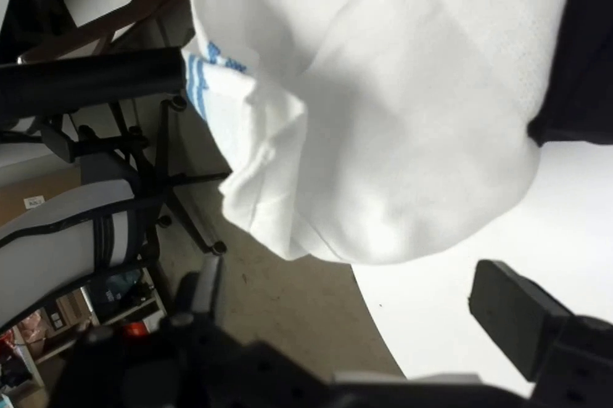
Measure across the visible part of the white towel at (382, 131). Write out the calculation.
Physical size ≈ 12.0 cm
Edge pixels: (211, 131), (525, 131)
Size in pixels = 525 - 211 = 314 px
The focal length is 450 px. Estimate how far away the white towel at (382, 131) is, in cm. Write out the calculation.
Depth = focal length × physical size / size in pixels = 450 × 12.0 / 314 = 17.2 cm
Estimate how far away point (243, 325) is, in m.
2.230
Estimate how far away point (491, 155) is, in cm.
17.4
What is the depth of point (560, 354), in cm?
9.7
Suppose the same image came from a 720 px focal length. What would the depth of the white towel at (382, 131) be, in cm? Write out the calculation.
Depth = focal length × physical size / size in pixels = 720 × 12.0 / 314 = 27.5 cm
